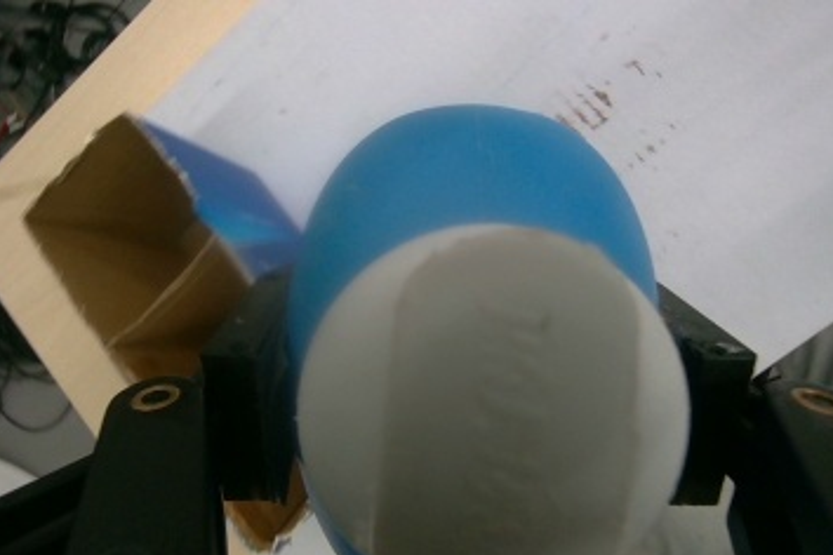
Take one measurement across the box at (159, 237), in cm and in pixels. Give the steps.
Actual size ≈ 14.5 cm
Edge pixels: (86, 318), (227, 163)
Size in the image = √((227 - 86)² + (318 - 163)²) = 210 px
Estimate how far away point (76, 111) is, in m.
0.509
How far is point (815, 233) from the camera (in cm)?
37.4
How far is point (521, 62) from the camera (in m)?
0.410
